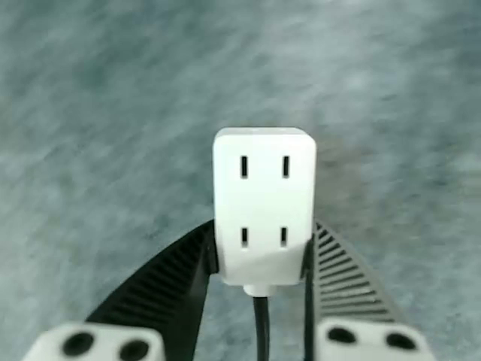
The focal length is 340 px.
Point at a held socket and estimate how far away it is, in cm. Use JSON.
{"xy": [263, 188], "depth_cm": 10.2}
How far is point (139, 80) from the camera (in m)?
0.109
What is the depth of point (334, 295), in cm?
8.8
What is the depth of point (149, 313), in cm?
8.6
